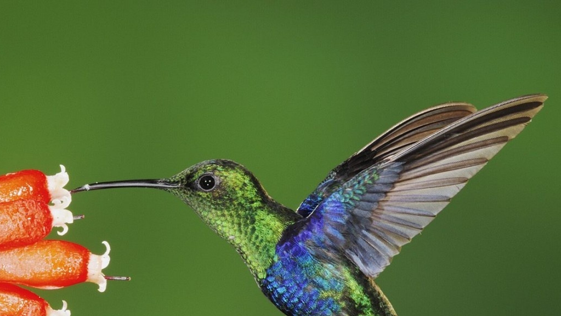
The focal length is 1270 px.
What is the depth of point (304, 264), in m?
0.249
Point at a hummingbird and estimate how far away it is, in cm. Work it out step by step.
Pixel: (350, 225)
Opposite edges: (75, 190), (545, 97)
Apparent span = √((545 − 75)² + (190 − 97)²) = 479 px
Actual span ≈ 9.4 cm
Distance = focal length × actual span ÷ apparent span = 1270 × 9.4 ÷ 479 = 24.9 cm
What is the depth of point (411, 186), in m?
0.247
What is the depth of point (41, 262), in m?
0.229
